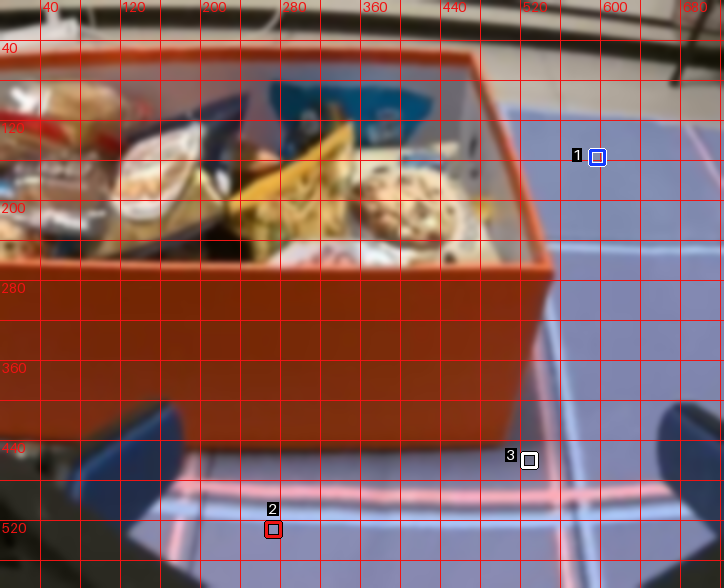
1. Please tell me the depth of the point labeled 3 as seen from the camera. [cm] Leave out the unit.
30.1
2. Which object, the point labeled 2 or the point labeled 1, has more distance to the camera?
point labeled 1
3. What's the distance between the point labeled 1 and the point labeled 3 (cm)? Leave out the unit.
26.0
